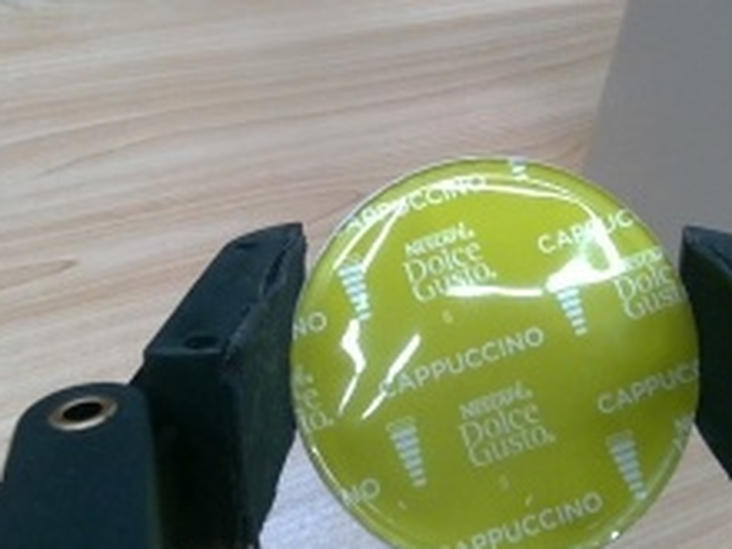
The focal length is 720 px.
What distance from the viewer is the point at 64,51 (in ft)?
1.045

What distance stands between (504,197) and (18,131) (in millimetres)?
252

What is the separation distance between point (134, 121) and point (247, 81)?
4.9 centimetres

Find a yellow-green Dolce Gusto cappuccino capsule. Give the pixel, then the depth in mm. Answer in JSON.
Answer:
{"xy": [497, 361], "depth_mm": 81}

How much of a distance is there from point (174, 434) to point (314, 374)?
0.060ft

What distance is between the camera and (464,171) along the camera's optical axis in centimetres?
8.9

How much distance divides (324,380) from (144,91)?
248 millimetres

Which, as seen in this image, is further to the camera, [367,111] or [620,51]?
[367,111]

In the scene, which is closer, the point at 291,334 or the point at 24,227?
the point at 291,334

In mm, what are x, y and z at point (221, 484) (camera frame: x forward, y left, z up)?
(75, 14, -21)

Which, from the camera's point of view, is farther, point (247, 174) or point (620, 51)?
point (247, 174)

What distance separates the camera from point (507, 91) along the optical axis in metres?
0.301

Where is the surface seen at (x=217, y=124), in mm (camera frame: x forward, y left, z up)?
(287, 58, 59)

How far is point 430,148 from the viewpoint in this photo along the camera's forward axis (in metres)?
0.279

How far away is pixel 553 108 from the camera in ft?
0.967

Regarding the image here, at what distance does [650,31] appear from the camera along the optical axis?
0.192 meters

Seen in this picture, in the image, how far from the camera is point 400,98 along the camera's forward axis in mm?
299

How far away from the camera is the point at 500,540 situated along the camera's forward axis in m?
0.082
